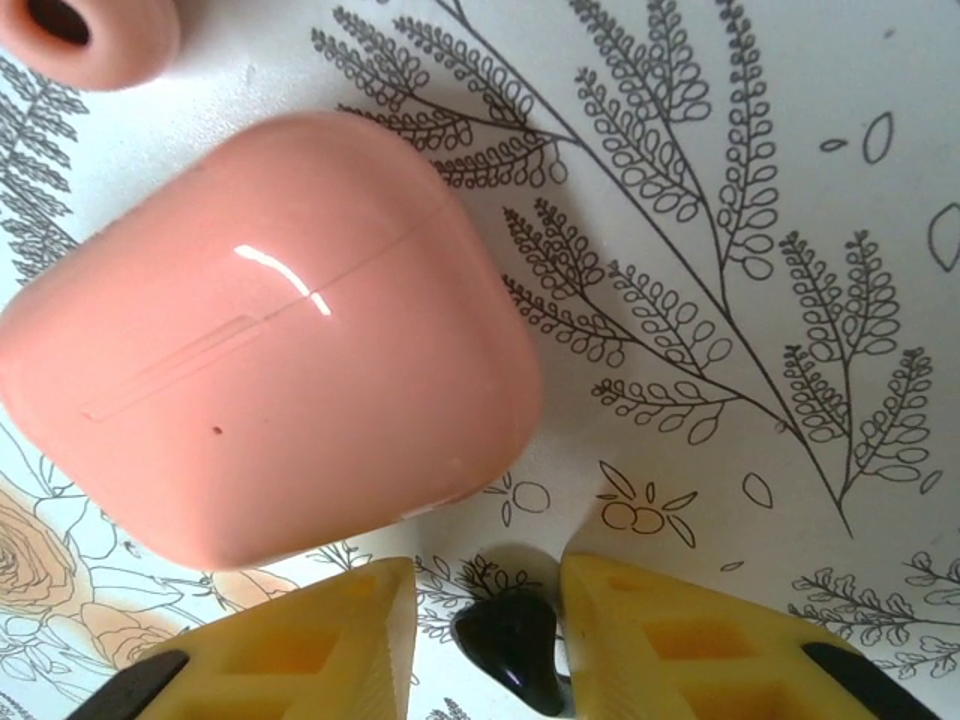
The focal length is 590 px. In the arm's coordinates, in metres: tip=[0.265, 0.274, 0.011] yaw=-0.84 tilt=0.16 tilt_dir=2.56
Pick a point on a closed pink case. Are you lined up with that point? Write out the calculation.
Closed pink case: at (270, 345)
Going straight down, the gripper lands at: (491, 582)
Offset right in the picture ≈ -0.018 m
Offset up in the picture ≈ 0.051 m
Picture right, in the arm's axes = (cos(yaw), sin(yaw)) = (cos(-0.84), sin(-0.84)) = (0.667, -0.745)
Picture up, in the arm's axes = (-sin(yaw), cos(yaw)) = (0.745, 0.667)
Move = offset right · picture right + offset up · picture up = -0.018 · (0.667, -0.745) + 0.051 · (0.745, 0.667) = (0.026, 0.047) m
Target = tip + move = (0.265, 0.274) + (0.026, 0.047) = (0.291, 0.321) m
Distance to move = √(0.026² + 0.047²) = 0.054 m
Lined up (within 0.02 m)? 0.054 ≥ 0.02, so no
